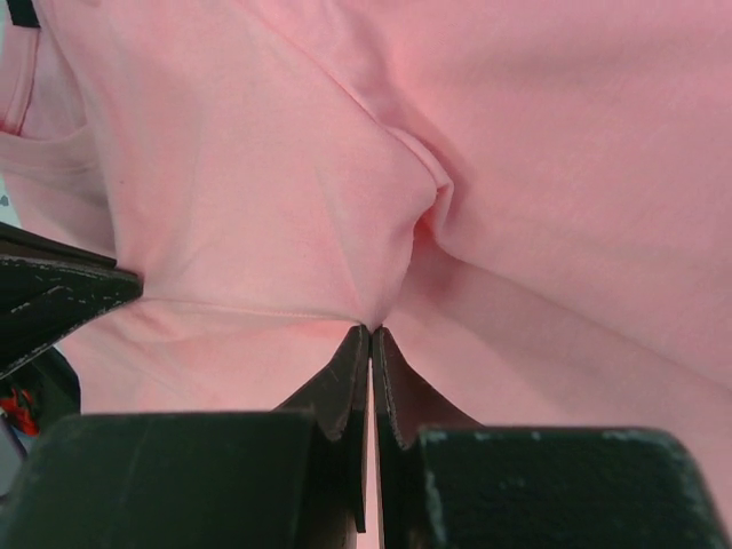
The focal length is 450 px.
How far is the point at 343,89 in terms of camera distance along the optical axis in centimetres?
15.3

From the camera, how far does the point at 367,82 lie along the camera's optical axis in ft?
0.496

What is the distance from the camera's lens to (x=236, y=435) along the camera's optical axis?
1.30 inches

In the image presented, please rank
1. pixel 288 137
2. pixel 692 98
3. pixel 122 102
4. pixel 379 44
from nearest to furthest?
pixel 692 98 → pixel 379 44 → pixel 288 137 → pixel 122 102

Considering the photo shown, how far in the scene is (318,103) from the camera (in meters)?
0.156

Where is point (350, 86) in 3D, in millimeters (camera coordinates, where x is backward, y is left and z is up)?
(-152, 8, 66)

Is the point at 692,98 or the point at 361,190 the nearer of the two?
the point at 692,98

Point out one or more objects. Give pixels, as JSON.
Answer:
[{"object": "pink cloth", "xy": [373, 320]}]

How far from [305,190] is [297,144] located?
0.055 feet

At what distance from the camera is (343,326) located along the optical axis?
195mm

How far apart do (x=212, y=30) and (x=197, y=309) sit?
0.402ft

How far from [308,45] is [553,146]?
89 mm

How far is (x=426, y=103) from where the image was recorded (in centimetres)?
14.9

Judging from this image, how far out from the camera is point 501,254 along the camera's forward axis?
15.8 cm

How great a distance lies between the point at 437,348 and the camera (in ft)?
0.612

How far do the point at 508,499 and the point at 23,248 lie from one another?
0.711ft

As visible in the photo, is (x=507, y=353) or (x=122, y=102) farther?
(x=122, y=102)

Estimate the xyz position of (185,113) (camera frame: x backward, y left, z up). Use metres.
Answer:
(-0.186, 0.079, 0.070)
